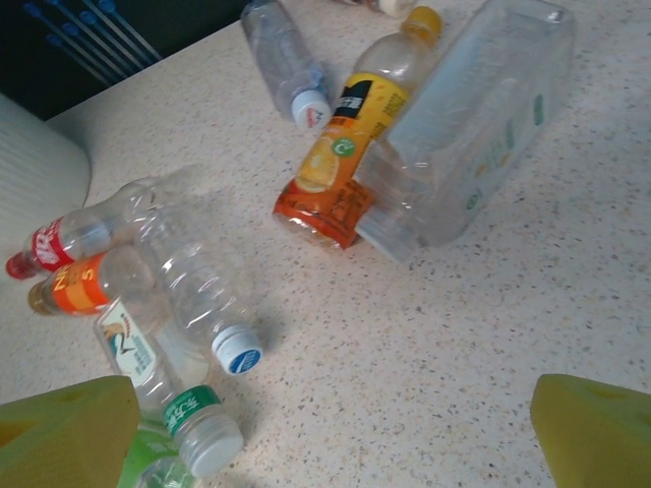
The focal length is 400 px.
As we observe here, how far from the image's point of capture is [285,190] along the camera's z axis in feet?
0.949

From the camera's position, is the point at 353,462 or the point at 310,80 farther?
the point at 310,80

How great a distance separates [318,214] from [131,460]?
21.0cm

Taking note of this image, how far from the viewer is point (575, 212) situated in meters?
0.251

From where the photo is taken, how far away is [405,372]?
26.2 cm

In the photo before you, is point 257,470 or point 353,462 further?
point 257,470

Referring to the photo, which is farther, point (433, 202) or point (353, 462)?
point (353, 462)

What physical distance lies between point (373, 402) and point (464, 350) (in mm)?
69

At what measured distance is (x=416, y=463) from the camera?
0.787ft

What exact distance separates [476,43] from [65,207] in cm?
50.2

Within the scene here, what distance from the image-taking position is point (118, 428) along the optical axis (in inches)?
3.37

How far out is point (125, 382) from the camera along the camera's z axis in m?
0.089

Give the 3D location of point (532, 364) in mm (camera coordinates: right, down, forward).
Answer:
(120, 68, 231)

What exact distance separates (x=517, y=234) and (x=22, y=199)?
0.516 meters

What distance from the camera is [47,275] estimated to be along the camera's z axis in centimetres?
44.5

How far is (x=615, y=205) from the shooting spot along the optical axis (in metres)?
0.242

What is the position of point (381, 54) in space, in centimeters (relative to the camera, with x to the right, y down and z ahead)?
(4.1, -14.5, 29.6)

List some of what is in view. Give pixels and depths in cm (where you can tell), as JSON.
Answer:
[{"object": "blue-capped clear bottle", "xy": [203, 284]}, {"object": "juice bottle", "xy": [351, 142], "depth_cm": 28.1}, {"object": "large clear bottle", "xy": [469, 122]}]
